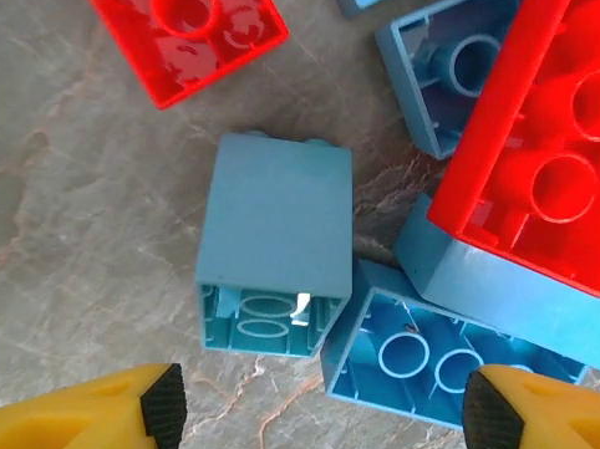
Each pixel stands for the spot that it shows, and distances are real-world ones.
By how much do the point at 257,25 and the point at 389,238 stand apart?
0.066m

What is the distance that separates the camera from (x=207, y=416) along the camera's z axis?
152 mm

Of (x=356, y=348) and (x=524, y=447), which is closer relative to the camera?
(x=524, y=447)

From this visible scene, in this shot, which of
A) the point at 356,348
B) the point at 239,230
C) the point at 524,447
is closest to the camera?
the point at 524,447

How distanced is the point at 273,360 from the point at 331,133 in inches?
2.71

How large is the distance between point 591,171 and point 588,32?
0.079 ft

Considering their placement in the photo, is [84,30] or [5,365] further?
[5,365]

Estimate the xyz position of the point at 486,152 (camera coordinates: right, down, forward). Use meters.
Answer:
(0.033, -0.013, 0.085)

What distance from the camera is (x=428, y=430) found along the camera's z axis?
0.158m

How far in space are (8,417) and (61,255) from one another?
0.235ft

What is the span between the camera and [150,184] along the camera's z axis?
0.427ft

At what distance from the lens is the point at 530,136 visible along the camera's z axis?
8.7 cm

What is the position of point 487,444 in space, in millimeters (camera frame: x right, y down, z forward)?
(32, 38, 84)

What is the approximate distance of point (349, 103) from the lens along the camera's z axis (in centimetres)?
12.6

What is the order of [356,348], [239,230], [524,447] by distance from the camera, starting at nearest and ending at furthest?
[524,447] < [239,230] < [356,348]

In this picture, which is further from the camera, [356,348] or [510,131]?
[356,348]

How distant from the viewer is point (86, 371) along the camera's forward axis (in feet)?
0.477

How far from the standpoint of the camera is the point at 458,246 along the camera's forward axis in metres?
0.104

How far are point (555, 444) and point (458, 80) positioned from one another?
0.259ft

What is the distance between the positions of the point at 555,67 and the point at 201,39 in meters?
0.073

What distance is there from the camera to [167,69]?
115mm

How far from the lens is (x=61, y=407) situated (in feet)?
0.239

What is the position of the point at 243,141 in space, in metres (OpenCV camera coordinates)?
(-0.013, -0.020, 0.115)
